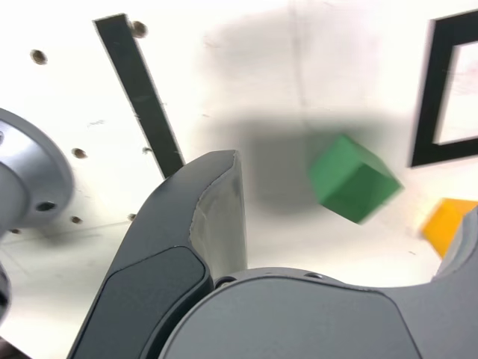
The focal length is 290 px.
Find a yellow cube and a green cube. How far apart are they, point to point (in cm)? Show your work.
Yellow cube: at (447, 224), depth ~ 24.4 cm
Green cube: at (351, 179), depth ~ 18.4 cm
Offset in the image plane ~ 11.2 cm
Depth offset = 24.4 - 18.4 = 6.0 cm
Straight-line distance = sqrt(offset in the image plane**2 + depth offset**2) = sqrt(11.2**2 + 6.0**2) = 12.7 cm
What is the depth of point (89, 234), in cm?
26.1
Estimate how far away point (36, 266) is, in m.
0.28
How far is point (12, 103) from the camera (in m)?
0.19
